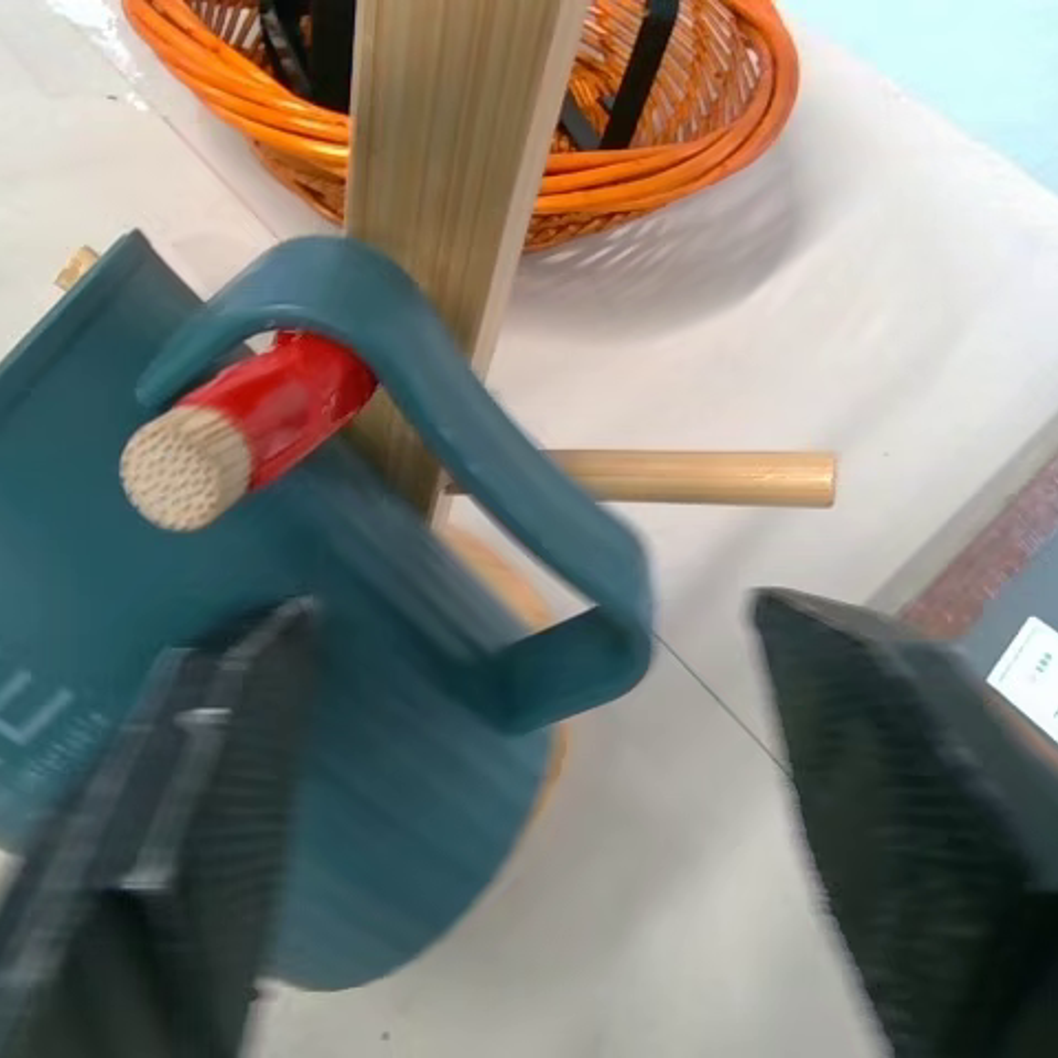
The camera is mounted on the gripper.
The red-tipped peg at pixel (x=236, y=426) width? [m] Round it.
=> 0.01
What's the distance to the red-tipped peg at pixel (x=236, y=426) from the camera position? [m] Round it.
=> 0.08
